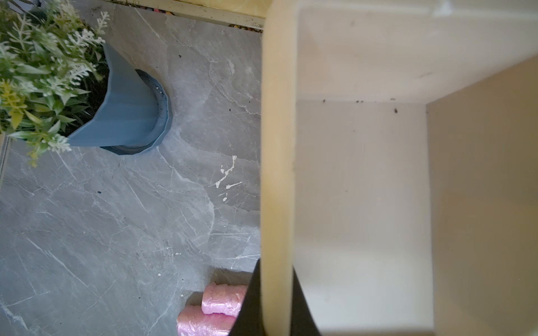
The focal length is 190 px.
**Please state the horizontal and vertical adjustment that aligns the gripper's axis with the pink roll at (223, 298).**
To center the pink roll at (223, 298) on the tool axis, the gripper moves 7.2 centimetres to the left and 21.2 centimetres down.

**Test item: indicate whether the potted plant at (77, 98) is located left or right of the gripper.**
Easy: left.

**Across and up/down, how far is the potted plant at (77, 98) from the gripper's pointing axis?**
Shift 18.7 centimetres to the left and 5.8 centimetres up.

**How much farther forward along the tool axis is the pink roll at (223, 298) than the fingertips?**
The pink roll at (223, 298) is 10.6 centimetres ahead.

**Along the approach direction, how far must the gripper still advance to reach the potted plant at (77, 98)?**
Something like 12.7 centimetres.

